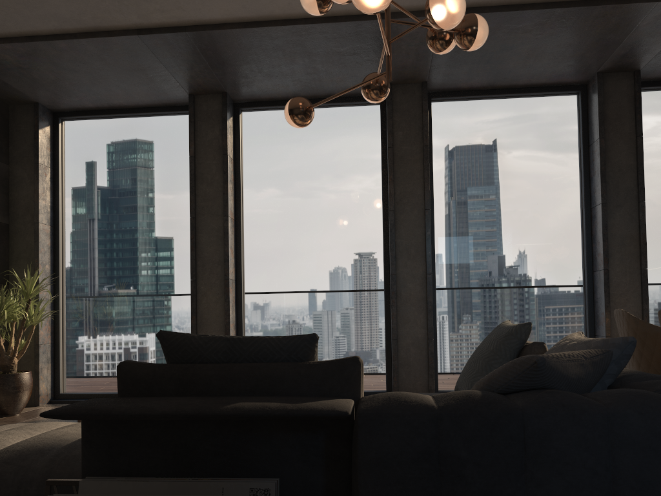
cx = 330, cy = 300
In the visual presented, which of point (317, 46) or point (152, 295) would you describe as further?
point (152, 295)

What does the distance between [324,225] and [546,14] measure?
8.54 feet

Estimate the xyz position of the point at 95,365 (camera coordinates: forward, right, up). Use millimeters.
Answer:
(5844, -2405, -672)

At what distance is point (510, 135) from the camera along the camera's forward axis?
5.54 m

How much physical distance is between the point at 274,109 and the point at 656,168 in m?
3.73

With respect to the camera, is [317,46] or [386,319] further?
[386,319]

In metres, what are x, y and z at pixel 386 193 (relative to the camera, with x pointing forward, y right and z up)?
(5.59, 0.55, 1.05)

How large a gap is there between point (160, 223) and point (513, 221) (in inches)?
139

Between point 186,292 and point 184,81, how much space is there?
201 centimetres

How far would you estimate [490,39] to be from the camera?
455 cm

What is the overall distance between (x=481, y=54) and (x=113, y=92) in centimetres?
341

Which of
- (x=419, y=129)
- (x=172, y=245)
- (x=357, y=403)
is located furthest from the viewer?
(x=172, y=245)

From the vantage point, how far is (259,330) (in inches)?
225

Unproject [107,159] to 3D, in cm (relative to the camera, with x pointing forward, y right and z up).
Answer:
(590, -231, 145)

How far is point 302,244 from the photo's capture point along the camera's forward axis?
18.7 feet

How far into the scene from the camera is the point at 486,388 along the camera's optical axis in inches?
66.8

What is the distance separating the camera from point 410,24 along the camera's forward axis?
305cm

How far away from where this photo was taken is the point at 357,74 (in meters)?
5.16

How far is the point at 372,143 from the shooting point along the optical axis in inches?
223

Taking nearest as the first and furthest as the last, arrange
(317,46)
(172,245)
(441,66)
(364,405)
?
(364,405) → (317,46) → (441,66) → (172,245)

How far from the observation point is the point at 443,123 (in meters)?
5.60

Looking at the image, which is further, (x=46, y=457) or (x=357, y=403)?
(x=46, y=457)

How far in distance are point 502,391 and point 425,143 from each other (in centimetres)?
405
